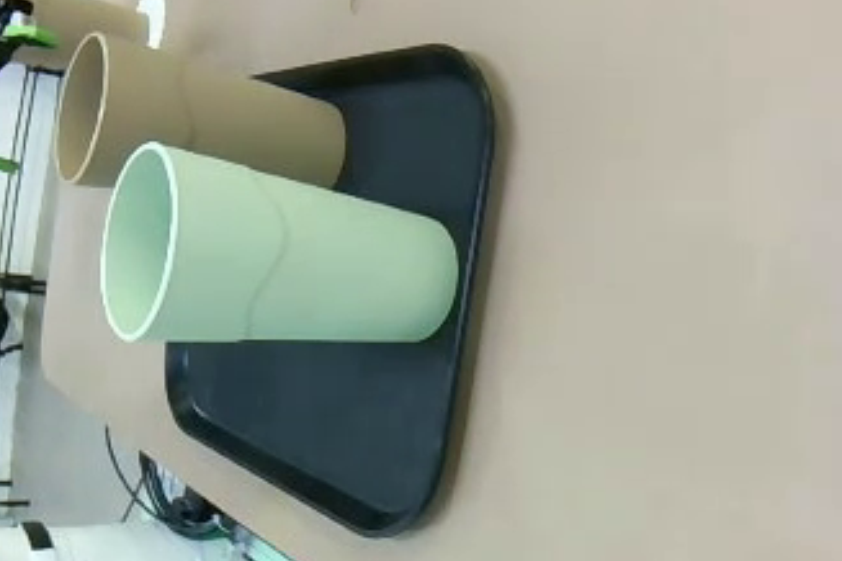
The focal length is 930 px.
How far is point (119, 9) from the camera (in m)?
0.827
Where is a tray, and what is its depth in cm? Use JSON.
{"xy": [338, 423], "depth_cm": 54.8}
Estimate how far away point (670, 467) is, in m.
0.357
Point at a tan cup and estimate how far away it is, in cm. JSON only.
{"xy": [127, 93], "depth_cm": 45.9}
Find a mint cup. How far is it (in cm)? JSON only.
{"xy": [222, 250], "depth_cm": 37.7}
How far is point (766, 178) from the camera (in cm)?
32.2
